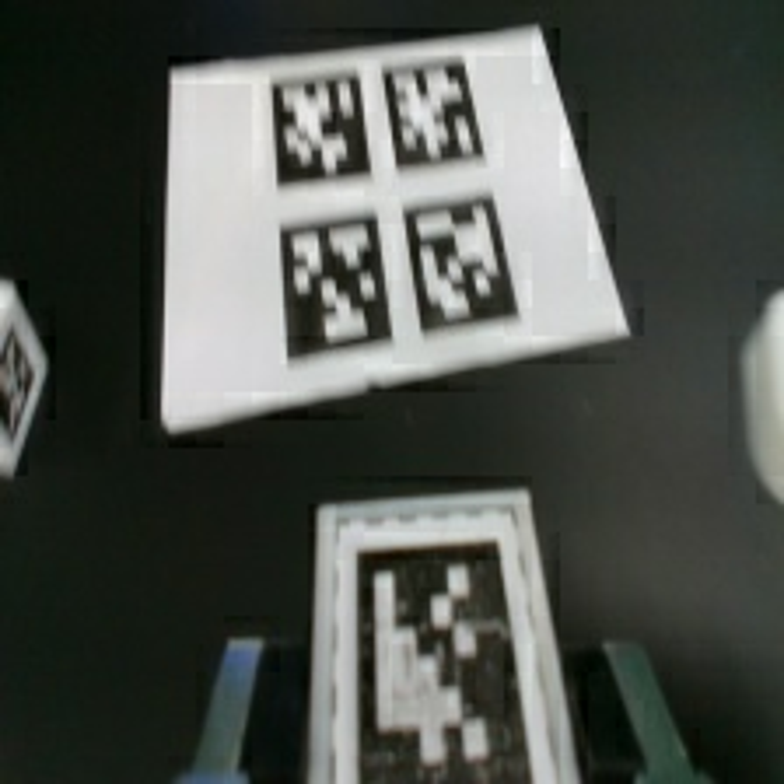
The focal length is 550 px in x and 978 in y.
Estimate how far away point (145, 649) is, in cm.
20.0
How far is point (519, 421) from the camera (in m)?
0.241
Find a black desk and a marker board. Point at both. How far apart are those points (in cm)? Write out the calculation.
Black desk: at (89, 526), depth ≈ 21.3 cm
Marker board: at (379, 218), depth ≈ 27.4 cm
Gap in the image plane ≈ 13.4 cm
Depth gap = 27.4 − 21.3 = 6.1 cm
Straight-line distance = √(gap in the image plane² + depth gap²) = √(13.4² + 6.1²) = 14.7 cm
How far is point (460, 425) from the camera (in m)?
0.239
